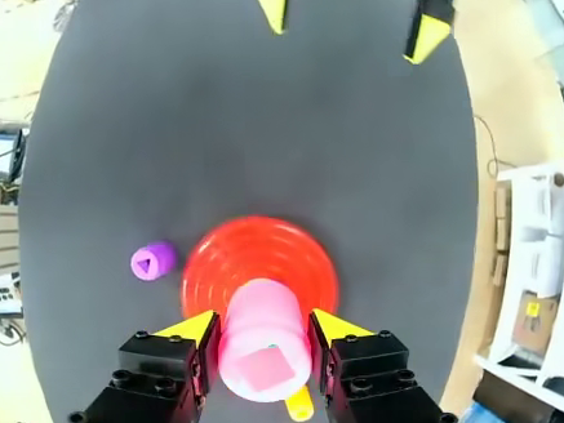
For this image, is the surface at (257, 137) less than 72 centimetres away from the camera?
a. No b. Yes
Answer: b.
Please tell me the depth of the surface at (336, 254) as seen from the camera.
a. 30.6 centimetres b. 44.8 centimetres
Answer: a.
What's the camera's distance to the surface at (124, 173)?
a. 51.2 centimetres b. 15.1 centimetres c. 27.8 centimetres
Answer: c.
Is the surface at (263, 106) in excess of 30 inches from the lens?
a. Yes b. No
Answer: b.
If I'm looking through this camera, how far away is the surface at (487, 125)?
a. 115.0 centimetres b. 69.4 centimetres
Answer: a.
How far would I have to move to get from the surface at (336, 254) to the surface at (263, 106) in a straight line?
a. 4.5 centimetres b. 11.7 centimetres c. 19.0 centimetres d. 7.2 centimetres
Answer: c.
